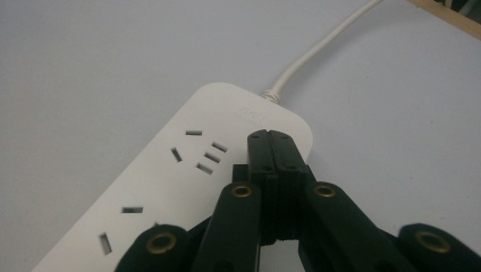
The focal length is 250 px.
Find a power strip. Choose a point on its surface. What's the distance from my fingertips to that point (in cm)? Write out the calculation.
Where the fingertips would meet: at (259, 150), depth ≈ 11.2 cm
Power strip: at (165, 190), depth ≈ 10.2 cm
Ahead = object depth - fingertip depth = 10.2 - 11.2 = -1.0 cm
Right of the fingertips ≈ -4.0 cm
Down from the fingertips ≈ 1.6 cm
Distance = √(ahead² + right² + down²) = √((-1.0)² + (-4.0)² + 1.6²) = 4.4 cm
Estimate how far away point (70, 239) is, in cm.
8.8
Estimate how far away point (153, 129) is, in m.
0.153
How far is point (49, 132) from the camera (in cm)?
14.3
